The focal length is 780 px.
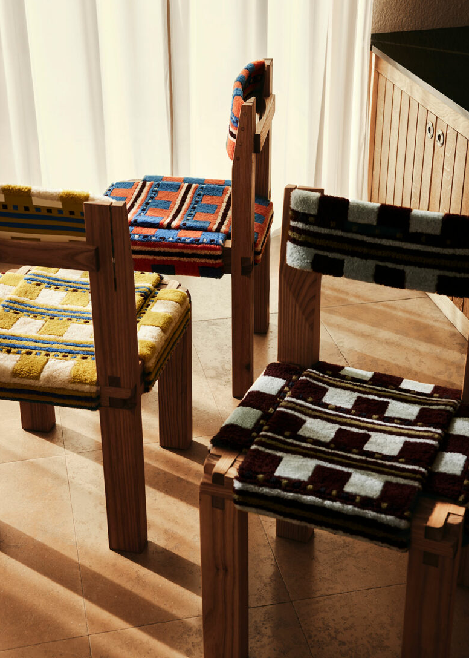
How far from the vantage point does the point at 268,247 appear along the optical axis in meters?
2.42

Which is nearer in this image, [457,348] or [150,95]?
[457,348]

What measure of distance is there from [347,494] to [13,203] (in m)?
0.76

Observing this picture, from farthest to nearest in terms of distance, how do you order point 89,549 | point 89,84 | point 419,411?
point 89,84, point 89,549, point 419,411

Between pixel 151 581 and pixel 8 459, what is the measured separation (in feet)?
1.91

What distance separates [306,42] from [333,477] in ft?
7.60

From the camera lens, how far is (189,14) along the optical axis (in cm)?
296

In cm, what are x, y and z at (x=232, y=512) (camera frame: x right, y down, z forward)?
(0, 31, 129)

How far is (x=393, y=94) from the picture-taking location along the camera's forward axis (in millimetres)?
2909

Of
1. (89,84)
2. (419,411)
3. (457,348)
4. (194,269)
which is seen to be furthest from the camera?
(89,84)

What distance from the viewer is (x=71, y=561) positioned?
1.70 m

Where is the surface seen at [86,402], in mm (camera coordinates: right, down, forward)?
(-289, 144, 1516)

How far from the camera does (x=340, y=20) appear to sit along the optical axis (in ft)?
10.1

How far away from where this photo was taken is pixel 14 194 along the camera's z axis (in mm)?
1357

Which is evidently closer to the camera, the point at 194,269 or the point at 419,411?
the point at 419,411

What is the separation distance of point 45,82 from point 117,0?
41 cm

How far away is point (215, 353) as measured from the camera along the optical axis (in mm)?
2490

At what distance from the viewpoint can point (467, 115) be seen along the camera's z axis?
2281mm

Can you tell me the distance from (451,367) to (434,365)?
0.05 metres

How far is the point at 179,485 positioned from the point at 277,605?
44cm

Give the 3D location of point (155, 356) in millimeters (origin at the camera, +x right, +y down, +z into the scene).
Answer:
(-164, 57, 1600)

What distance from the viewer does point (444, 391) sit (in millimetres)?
1466

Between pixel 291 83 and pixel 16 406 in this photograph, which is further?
pixel 291 83
